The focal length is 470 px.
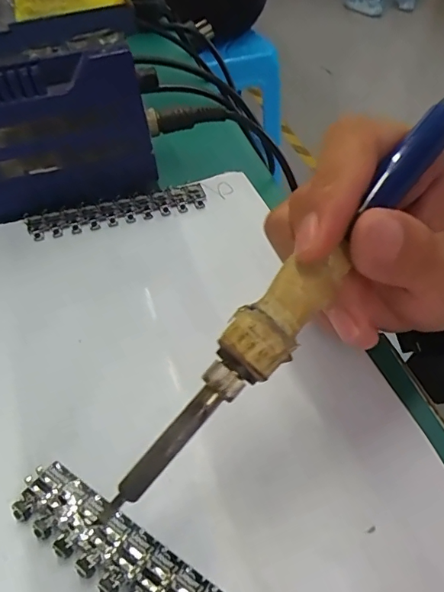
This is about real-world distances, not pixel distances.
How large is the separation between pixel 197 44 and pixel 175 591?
0.551 m

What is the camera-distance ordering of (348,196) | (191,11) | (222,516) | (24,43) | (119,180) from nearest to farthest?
(348,196), (222,516), (24,43), (119,180), (191,11)

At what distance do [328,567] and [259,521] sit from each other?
0.029 meters

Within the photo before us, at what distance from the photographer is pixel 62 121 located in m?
0.256

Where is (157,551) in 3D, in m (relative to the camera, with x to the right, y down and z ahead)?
(-0.023, 0.093, 0.172)

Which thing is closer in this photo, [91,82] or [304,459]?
[304,459]

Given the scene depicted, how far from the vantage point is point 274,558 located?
17.2 cm

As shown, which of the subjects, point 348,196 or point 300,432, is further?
point 300,432

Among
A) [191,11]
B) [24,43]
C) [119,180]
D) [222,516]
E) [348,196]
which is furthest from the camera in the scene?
[191,11]

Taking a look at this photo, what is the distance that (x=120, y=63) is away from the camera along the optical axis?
24.2cm

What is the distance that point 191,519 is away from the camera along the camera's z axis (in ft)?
0.589

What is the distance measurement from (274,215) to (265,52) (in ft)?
3.401

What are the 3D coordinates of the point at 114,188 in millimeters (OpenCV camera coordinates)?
(-68, -67, 295)

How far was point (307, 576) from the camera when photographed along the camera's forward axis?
169 millimetres

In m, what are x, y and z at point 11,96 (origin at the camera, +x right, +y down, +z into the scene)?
(-0.108, -0.102, 0.242)

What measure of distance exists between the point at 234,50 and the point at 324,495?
43.54 inches

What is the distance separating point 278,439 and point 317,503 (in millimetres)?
29

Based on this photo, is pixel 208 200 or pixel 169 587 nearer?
pixel 169 587

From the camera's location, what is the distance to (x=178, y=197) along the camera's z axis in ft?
0.975

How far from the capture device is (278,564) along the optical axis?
0.561 ft

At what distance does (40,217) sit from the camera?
0.288 m

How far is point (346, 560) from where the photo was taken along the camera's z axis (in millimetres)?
172

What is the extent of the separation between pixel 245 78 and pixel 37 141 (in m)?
0.945
